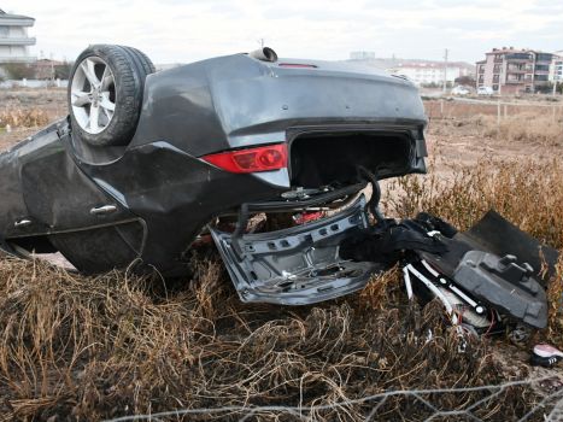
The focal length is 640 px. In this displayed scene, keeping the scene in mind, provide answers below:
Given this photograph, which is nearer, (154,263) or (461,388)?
(461,388)

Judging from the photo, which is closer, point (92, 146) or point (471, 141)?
point (92, 146)

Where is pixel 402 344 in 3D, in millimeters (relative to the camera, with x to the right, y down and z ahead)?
(599, 662, 3162)

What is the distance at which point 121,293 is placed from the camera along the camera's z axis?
371 centimetres

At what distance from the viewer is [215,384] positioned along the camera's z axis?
306 cm

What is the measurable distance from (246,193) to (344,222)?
4.05 feet

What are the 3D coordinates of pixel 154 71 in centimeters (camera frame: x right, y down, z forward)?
(-70, -77, 354)

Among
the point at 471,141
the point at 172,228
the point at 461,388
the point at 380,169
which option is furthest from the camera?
the point at 471,141

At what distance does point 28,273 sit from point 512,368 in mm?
2947

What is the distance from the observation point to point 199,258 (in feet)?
12.6

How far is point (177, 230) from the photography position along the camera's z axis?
11.4 feet

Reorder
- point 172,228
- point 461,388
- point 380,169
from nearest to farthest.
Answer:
point 461,388 < point 172,228 < point 380,169

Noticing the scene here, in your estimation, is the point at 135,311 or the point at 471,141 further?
the point at 471,141

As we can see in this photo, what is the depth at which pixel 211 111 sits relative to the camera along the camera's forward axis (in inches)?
121

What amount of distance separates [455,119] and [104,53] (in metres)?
24.9

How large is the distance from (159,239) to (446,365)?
5.49 feet

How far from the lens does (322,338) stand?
3262mm

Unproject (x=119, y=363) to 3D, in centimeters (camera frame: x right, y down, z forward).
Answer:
(-74, 70, 294)

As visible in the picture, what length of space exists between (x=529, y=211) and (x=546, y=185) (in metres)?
0.94

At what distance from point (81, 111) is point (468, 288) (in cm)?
243

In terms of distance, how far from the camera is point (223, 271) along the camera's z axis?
163 inches

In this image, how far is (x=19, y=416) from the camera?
279 centimetres

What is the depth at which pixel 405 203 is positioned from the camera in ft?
18.3
